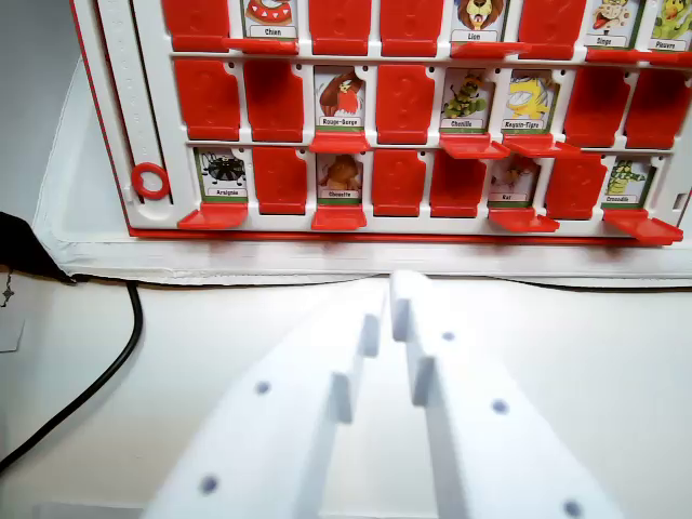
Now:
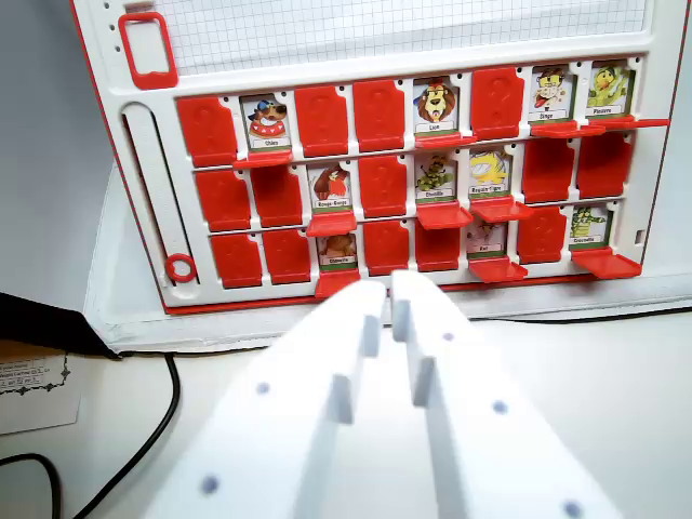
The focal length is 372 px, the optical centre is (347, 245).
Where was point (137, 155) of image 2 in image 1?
[103, 25]
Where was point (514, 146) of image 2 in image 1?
[563, 73]
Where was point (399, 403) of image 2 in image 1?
[390, 360]
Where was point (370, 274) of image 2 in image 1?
[375, 213]
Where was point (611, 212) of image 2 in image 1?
[654, 169]
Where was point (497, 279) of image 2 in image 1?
[521, 231]
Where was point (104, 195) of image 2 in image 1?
[68, 95]
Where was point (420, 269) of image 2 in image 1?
[432, 214]
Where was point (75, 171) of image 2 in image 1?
[34, 58]
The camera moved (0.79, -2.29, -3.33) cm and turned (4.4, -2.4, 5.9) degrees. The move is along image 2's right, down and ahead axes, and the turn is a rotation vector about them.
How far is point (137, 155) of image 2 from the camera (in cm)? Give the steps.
Match in image 1: (103, 25)
Lens distortion: small
Without the rotation = (103, 25) rotated by (-4.4, 2.4, -5.9) degrees = (115, 90)
Shift in y = 90 - 155 = -65 px
Pixels from centre = 90 - 245 = -155 px
Depth = (focal length × move down - pixels from centre × move ahead) / shift = (372 × (-2.29) - (-155) × (-3.33)) / (-65) = (-851.88 - 516.15) / (-65) = -1368.03 / (-65) = 21.0 cm
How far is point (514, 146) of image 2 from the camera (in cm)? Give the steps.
Match in image 1: (563, 73)
Lens distortion: small
Without the rotation = (563, 73) rotated by (-4.4, 2.4, -5.9) degrees = (559, 81)
Shift in y = 81 - 146 = -65 px
Pixels from centre = 81 - 245 = -164 px
Depth = (focal length × move down - pixels from centre × move ahead) / shift = (372 × (-2.29) - (-164) × (-3.33)) / (-65) = (-851.88 - 546.12) / (-65) = -1398 / (-65) = 21.5 cm
